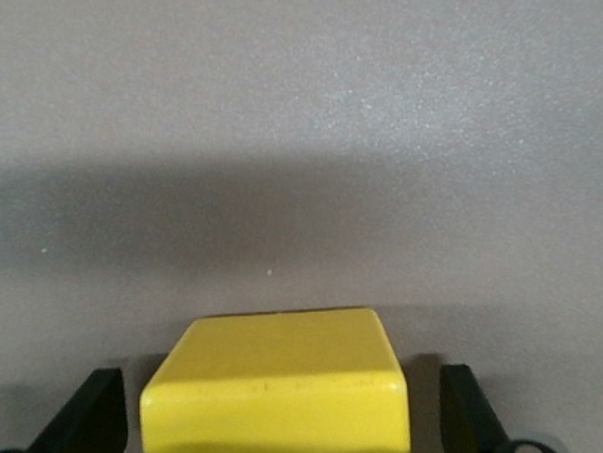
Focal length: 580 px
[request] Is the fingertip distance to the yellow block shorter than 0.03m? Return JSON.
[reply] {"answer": false}
